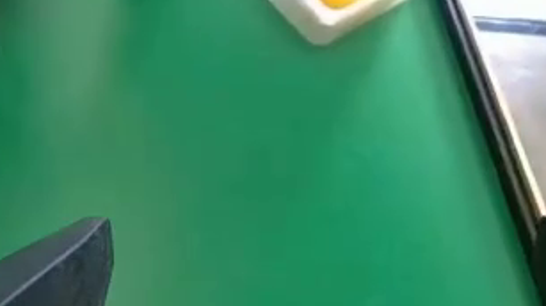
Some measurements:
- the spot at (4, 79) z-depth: 22 inches.
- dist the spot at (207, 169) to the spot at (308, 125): 5 inches.
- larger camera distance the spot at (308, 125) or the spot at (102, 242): The spot at (308, 125).
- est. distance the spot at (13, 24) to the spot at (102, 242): 22 inches.
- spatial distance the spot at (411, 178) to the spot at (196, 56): 10 inches.
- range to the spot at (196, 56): 24 inches.
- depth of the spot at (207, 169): 21 inches.
